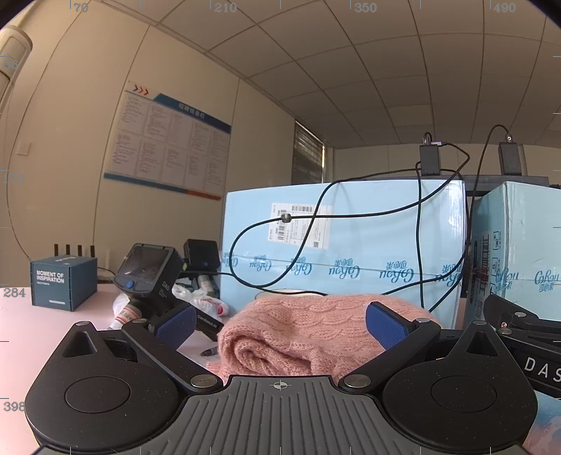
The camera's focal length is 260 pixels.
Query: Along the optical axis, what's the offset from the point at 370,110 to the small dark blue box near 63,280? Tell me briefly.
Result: Approximately -2.52 m.
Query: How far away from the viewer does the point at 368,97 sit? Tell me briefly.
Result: Estimated at 2.64 m.
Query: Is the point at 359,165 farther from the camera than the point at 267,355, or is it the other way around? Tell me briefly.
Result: My answer is the point at 359,165.
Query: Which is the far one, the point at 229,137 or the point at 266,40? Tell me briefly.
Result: the point at 229,137
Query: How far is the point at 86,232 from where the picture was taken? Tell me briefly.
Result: Estimated at 1.54 m.
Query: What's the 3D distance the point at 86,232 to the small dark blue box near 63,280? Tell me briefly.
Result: Approximately 1.50 m.
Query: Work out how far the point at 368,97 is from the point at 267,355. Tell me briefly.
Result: About 3.21 m.
